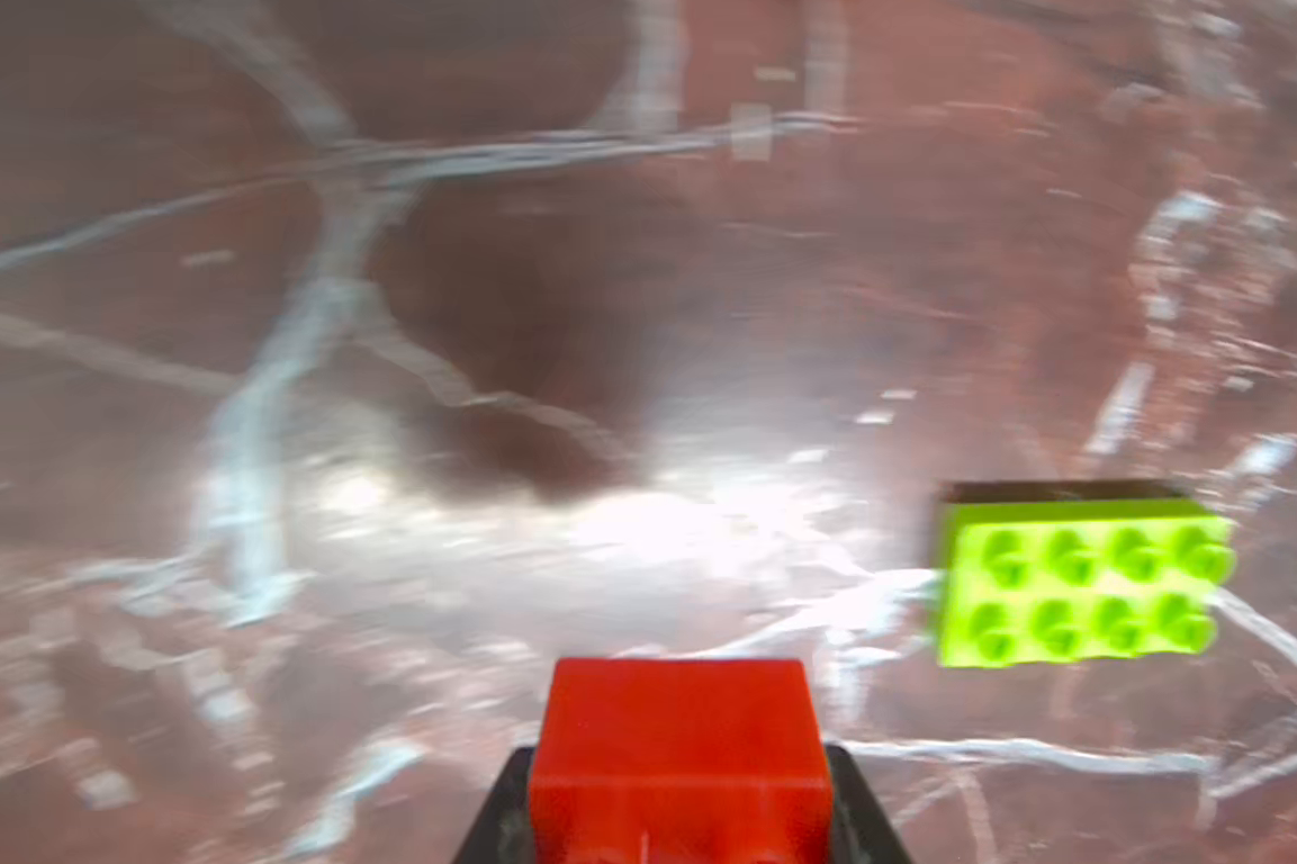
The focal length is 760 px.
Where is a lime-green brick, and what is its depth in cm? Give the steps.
Position in the image: (1071, 578)
Opposite edges: (1083, 502), (1087, 658)
Size in pixels = sqrt((1087 - 1083)**2 + (658 - 502)**2) = 156 px
Actual size ~ 3.4 cm
Depth = focal length * actual size / size in pixels = 760 * 3.4 / 156 = 16.6 cm
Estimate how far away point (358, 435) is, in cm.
13.5
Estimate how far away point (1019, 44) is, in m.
0.141
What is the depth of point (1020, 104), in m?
0.144
